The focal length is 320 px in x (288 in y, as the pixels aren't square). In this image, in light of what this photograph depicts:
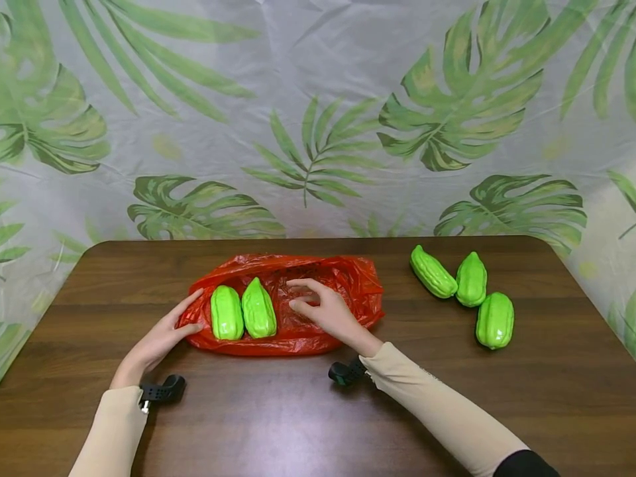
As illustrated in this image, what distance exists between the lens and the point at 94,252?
66.1 cm

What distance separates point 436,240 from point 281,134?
448mm

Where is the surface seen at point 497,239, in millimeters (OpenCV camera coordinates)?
(414, 3, 739)

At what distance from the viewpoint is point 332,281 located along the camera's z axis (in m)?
0.615

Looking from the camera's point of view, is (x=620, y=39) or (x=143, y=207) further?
(x=143, y=207)

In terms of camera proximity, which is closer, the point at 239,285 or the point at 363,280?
the point at 363,280

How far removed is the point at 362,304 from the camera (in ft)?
1.730

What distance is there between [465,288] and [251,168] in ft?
1.439

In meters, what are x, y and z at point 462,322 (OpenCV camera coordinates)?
(0.254, 0.164, 0.559)

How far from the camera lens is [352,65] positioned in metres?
0.403

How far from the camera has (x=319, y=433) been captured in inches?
17.22

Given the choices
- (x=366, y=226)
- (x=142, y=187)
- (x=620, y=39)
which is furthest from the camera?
(x=366, y=226)

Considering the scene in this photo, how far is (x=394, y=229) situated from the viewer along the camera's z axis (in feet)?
2.241

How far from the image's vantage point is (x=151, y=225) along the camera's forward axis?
0.655m

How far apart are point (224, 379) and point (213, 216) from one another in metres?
0.329

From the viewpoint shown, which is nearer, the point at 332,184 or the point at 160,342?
the point at 160,342

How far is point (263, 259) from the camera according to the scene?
59.0cm

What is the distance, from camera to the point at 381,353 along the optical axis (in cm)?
40.6

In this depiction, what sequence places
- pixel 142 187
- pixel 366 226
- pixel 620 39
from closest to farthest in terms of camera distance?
pixel 620 39, pixel 142 187, pixel 366 226

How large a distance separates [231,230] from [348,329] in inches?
14.24

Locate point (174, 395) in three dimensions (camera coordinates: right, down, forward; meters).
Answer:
(-0.204, 0.249, 0.456)

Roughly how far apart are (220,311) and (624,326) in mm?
710

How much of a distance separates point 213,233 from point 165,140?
245 millimetres
